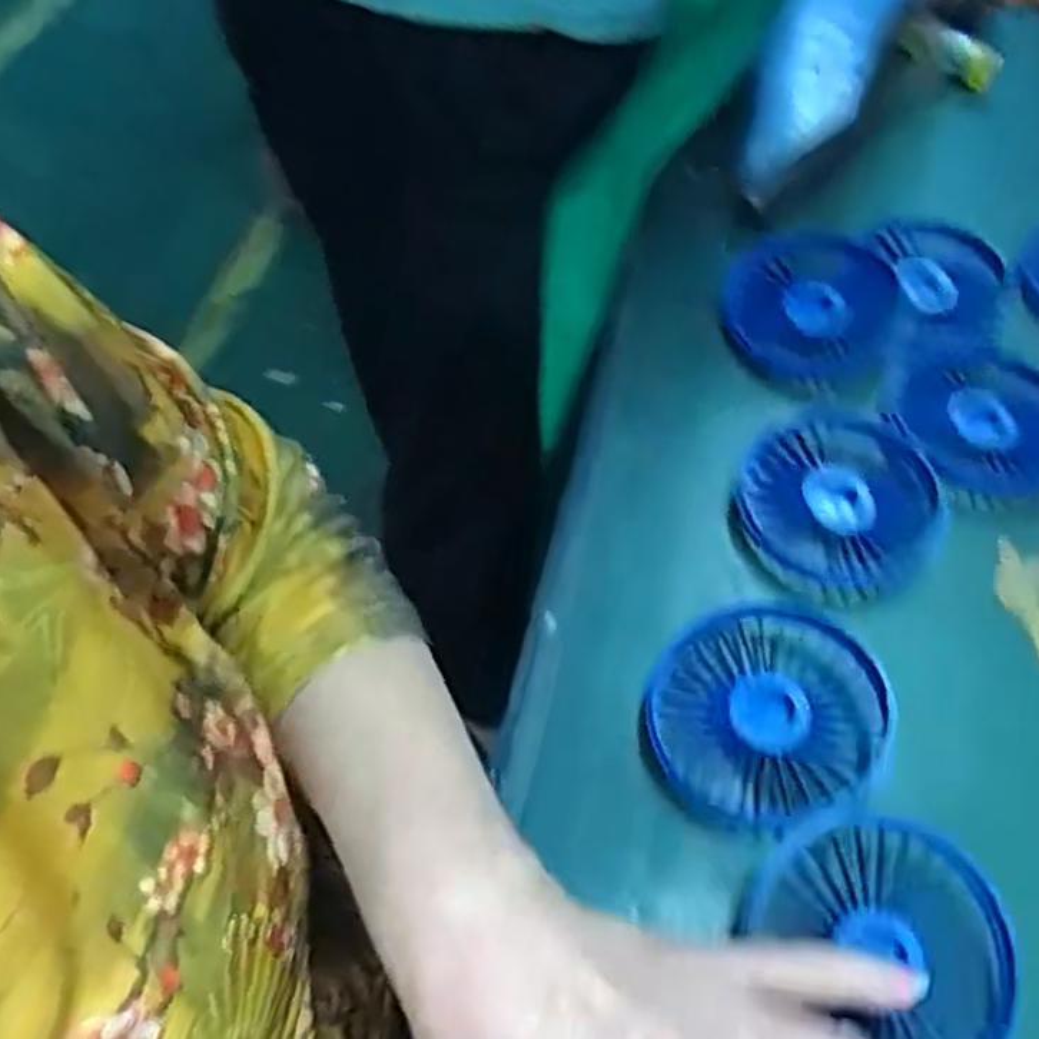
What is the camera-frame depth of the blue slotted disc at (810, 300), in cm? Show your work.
Edge pixels: (720, 305), (899, 305)
Real span parallel to the image plane ≈ 8.9 cm
Span in the image = 899 - 720 = 179 px
Focal length ≈ 980 px
Depth = focal length * real span / span in the image = 980 * 8.9 / 179 = 48.7 cm
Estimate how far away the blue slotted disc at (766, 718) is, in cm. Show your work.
Edge pixels: (638, 718), (894, 718)
Real span parallel to the image plane ≈ 9.5 cm
Span in the image = 894 - 638 = 256 px
Depth = focal length * real span / span in the image = 980 * 9.5 / 256 = 36.4 cm
